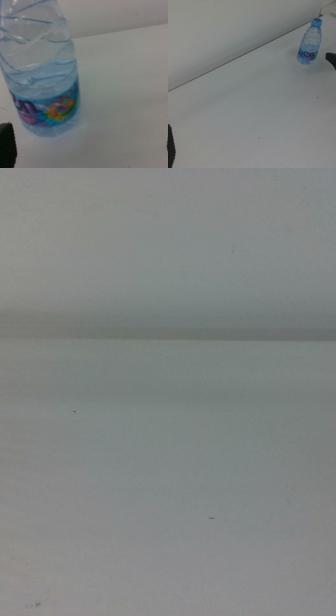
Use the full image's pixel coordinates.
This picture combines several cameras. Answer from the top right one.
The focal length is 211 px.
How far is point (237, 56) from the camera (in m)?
0.82
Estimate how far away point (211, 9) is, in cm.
63.9
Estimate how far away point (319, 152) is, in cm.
52.9
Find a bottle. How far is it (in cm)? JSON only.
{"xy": [309, 42], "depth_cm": 68.7}
